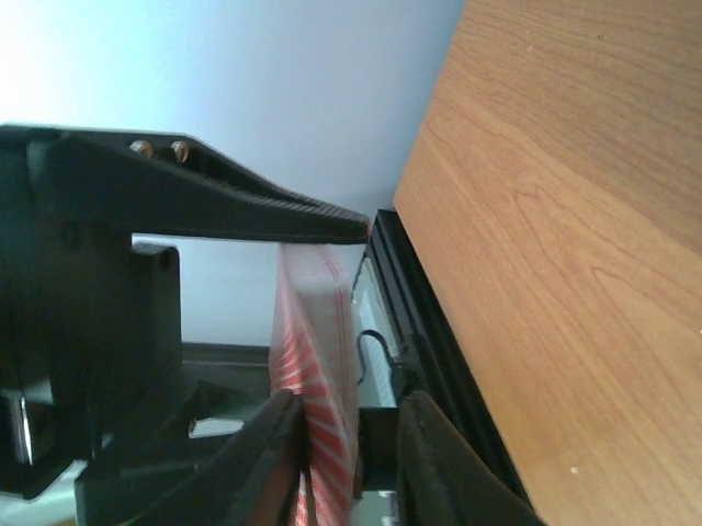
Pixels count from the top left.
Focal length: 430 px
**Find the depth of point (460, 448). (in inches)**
2.6 in

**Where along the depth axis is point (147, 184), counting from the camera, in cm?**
10.0 cm

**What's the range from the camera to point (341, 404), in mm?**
88 mm

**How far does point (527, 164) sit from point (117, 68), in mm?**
396 mm

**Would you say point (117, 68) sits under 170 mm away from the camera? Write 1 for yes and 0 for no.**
0

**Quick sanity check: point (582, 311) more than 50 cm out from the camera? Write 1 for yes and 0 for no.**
0

